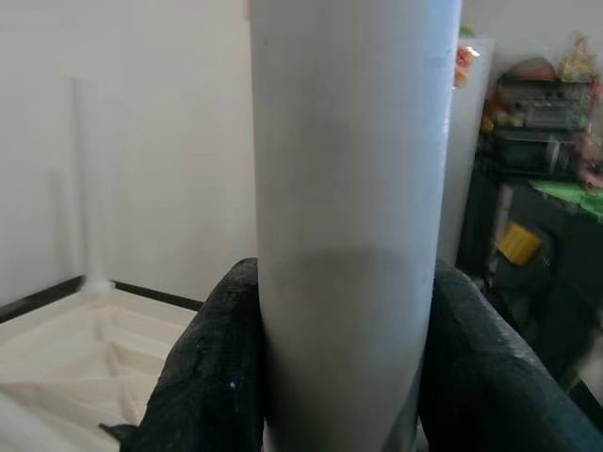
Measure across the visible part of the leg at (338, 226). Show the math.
Real span ≈ 3.0 cm
Opposite edges: (257, 226), (438, 226)
Span in the image = 438 − 257 = 181 px
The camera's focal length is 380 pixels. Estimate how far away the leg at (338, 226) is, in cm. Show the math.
Depth = focal length × real span ÷ span in the image = 380 × 3.0 ÷ 181 = 6.3 cm
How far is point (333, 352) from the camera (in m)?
0.061
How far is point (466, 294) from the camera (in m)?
0.068
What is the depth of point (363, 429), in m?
0.064
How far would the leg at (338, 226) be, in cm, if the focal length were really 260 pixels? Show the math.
Depth = focal length × real span ÷ span in the image = 260 × 3.0 ÷ 181 = 4.3 cm
